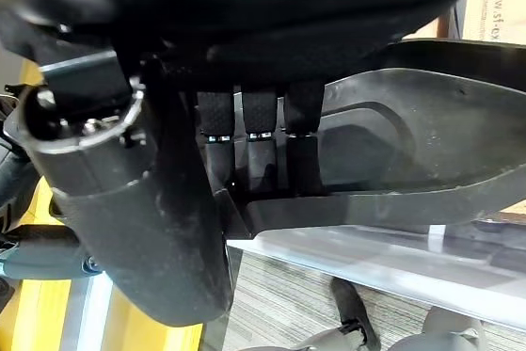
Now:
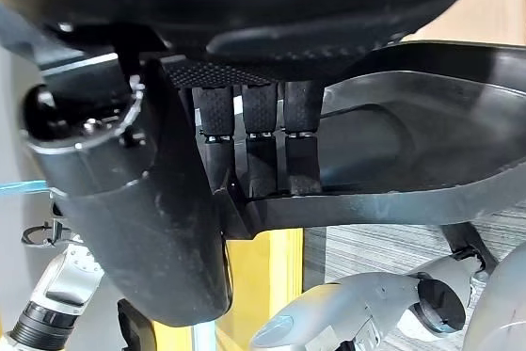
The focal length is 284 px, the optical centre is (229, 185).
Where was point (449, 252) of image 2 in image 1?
[338, 323]
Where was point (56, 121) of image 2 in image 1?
on the gripper
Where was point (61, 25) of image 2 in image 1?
on the gripper
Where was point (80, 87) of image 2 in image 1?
on the gripper
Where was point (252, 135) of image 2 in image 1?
moved
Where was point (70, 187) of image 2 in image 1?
on the gripper
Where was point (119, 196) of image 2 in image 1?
on the gripper
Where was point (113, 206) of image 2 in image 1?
on the gripper
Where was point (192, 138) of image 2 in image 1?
on the gripper
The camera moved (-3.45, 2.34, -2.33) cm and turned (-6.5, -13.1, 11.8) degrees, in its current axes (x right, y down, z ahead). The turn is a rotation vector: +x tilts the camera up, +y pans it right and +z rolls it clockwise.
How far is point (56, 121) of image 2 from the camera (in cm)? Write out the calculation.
In image 1: it moves with the camera, so can't triangulate
Depth ≈ 5.5 cm
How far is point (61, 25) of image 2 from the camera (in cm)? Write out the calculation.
In image 1: it moves with the camera, so can't triangulate
Depth ≈ 4.7 cm
